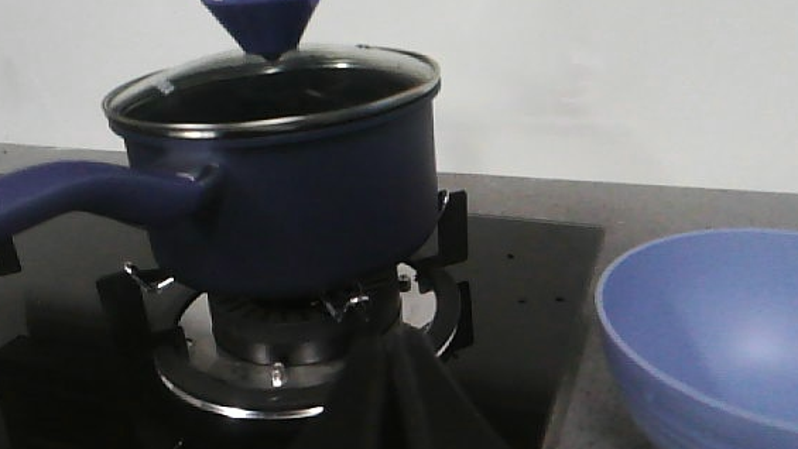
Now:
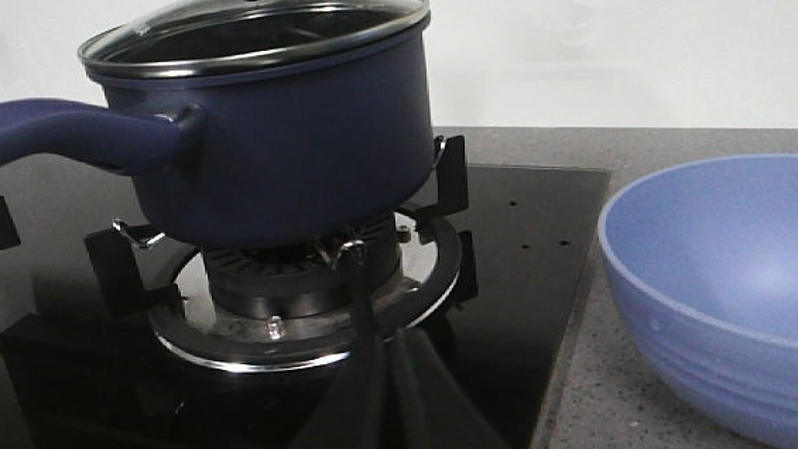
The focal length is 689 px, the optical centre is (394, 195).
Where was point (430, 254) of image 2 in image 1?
[429, 304]
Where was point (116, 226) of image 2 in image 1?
[128, 270]
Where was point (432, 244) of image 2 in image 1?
[431, 294]
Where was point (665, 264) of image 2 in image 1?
[658, 330]
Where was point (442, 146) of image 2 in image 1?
[445, 200]
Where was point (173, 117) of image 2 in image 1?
[194, 176]
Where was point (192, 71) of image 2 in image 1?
[215, 133]
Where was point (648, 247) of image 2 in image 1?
[642, 313]
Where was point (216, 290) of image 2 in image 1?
[221, 333]
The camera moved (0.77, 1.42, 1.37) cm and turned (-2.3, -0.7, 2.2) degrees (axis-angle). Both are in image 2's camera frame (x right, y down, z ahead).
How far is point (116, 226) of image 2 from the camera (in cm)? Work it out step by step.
In image 1: (128, 270)
Lens distortion: small
With the camera's turn undone = (128, 270) rotated by (2.3, 0.7, -2.2) degrees = (141, 252)
Parallax in y = 252 - 226 = 26 px
Pixels from centre = 252 - 195 = 57 px
Depth = (focal length * move down - pixels from centre * move ahead) / parallax = (689 * 1.42 - 57 * 1.37) / 26 = (978.38 - 78.09) / 26 = 900.29 / 26 = 34.6 cm
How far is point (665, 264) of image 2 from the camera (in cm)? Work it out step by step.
In image 1: (658, 330)
Lens distortion: small
With the camera's turn undone = (658, 330) rotated by (2.3, 0.7, -2.2) degrees = (670, 292)
Parallax in y = 292 - 264 = 28 px
Pixels from centre = 292 - 195 = 97 px
Depth = (focal length * move down - pixels from centre * move ahead) / parallax = (689 * 1.42 - 97 * 1.37) / 28 = (978.38 - 132.89) / 28 = 845.49 / 28 = 30.2 cm
